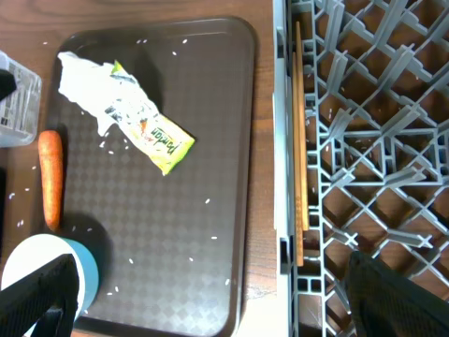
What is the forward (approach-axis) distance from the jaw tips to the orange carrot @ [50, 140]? 31.7 cm
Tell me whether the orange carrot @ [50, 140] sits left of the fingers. Yes
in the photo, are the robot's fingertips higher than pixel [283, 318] Yes
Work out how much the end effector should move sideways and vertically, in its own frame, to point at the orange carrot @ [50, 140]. Left 22.7 cm / down 6.7 cm
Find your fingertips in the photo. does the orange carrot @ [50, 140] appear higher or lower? Higher
